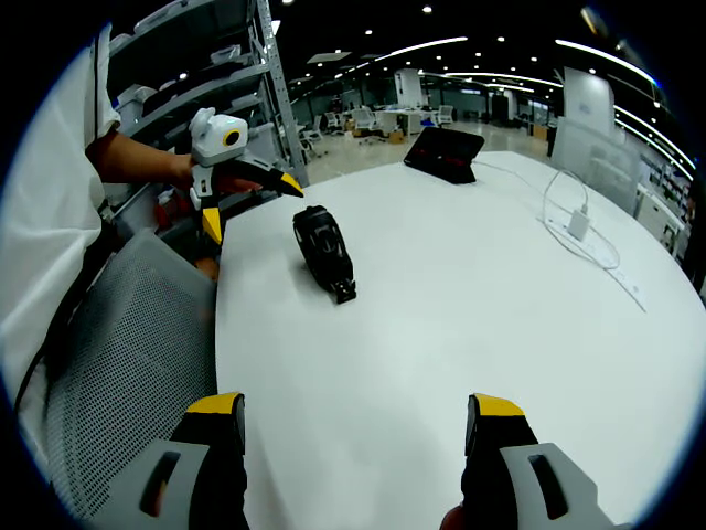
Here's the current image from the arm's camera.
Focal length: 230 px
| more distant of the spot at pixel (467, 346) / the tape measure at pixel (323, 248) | The tape measure at pixel (323, 248). |
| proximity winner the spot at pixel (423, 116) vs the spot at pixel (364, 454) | The spot at pixel (364, 454). |
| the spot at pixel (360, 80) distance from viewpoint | 406 cm. |
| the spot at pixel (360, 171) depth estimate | 61 cm. |
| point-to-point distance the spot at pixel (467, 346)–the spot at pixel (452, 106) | 577 cm. |
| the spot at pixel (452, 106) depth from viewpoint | 384 cm. |
